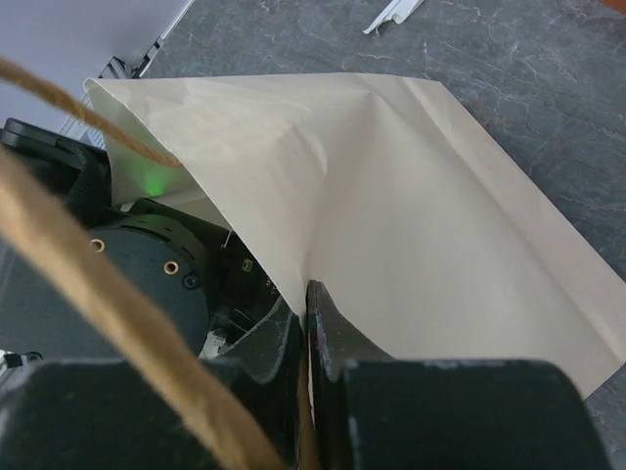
Q1. Distance of pixel (105, 19) from the lens? No need to be exact. Answer in a sentence.
A1. The estimated depth of pixel (105, 19) from the camera is 64 cm.

Q2. Can you tell me which is farther away, pixel (150, 261) or pixel (182, 57)? Answer in a sentence.
A2. In this photo, of pixel (150, 261) and pixel (182, 57), the more distant one is pixel (182, 57).

Q3. How far back from the lens is pixel (242, 66)? No need to be exact. Tell me briefly.
A3. The picture puts pixel (242, 66) at a depth of 55 cm.

Q4. Is the gap between the camera and pixel (316, 320) smaller than 4 cm? Return a boolean.
A4. false

